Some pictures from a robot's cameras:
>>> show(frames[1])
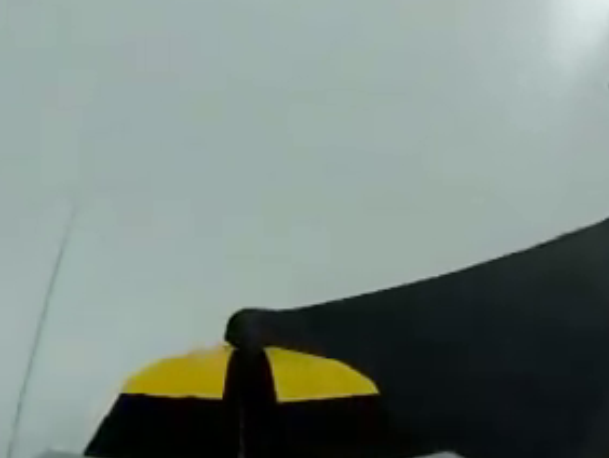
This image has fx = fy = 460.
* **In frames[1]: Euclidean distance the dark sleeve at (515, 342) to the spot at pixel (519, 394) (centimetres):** 2
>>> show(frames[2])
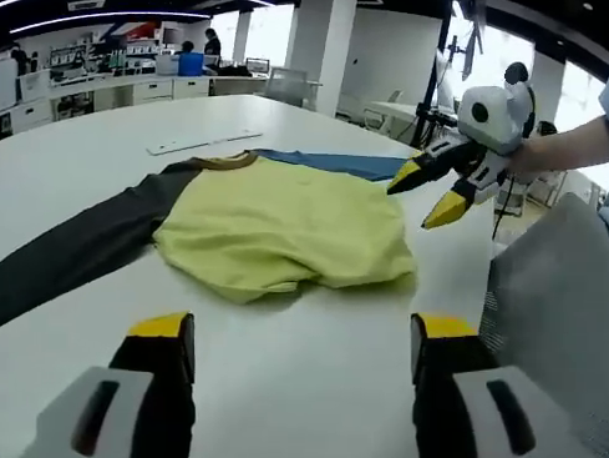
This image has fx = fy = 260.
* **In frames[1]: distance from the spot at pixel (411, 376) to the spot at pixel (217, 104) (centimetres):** 15
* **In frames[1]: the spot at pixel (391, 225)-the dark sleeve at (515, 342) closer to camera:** dark sleeve at (515, 342)
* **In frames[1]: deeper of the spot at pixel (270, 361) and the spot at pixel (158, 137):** spot at pixel (158, 137)
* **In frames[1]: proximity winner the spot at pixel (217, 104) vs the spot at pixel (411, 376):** spot at pixel (411, 376)
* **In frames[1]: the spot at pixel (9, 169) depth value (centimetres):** 15
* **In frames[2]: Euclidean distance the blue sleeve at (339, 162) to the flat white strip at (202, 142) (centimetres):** 30
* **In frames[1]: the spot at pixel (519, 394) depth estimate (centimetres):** 15
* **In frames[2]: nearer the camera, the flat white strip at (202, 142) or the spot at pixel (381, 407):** spot at pixel (381, 407)
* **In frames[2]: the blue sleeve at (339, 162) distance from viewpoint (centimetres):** 54
